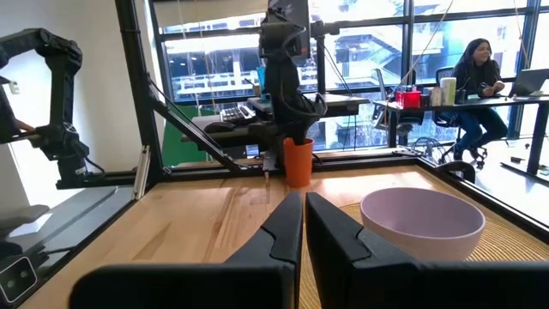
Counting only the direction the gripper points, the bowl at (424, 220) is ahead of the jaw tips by 25 cm.
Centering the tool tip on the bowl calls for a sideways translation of 20 cm right.
